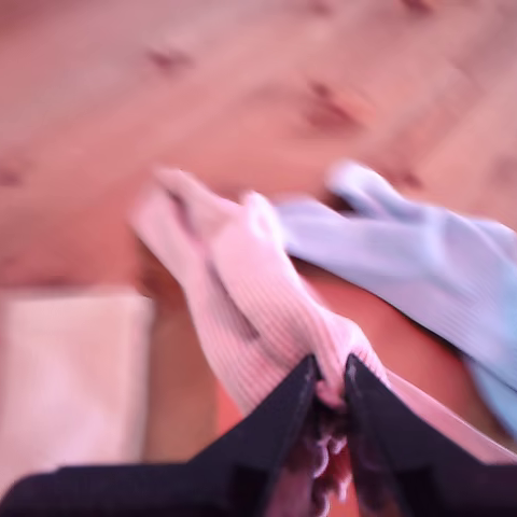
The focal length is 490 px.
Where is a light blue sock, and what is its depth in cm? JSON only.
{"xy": [451, 269], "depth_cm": 31.1}
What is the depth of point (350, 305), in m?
0.32
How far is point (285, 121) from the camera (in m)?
0.38
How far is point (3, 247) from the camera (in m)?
0.28
